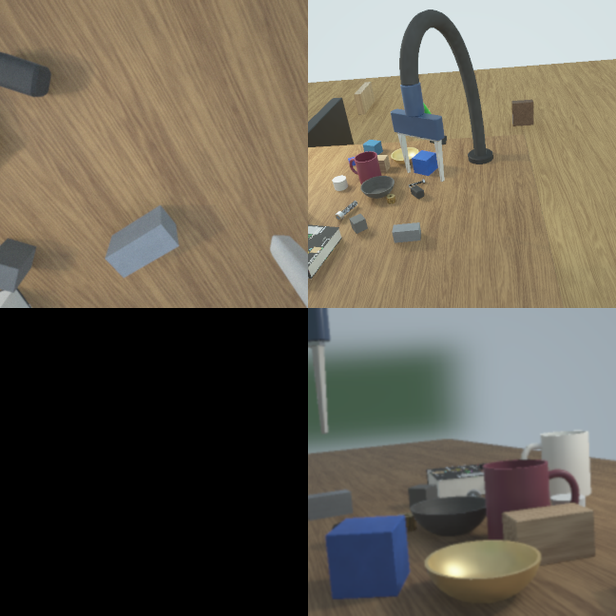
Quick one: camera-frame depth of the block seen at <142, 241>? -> 8.1 inches
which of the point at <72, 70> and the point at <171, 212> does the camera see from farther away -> the point at <171, 212>
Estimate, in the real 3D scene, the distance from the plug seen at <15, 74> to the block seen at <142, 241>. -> 7.2 inches
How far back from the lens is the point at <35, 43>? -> 7.4 inches
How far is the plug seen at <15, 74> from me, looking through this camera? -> 6.7 inches
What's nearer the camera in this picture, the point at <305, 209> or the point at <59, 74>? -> the point at <59, 74>
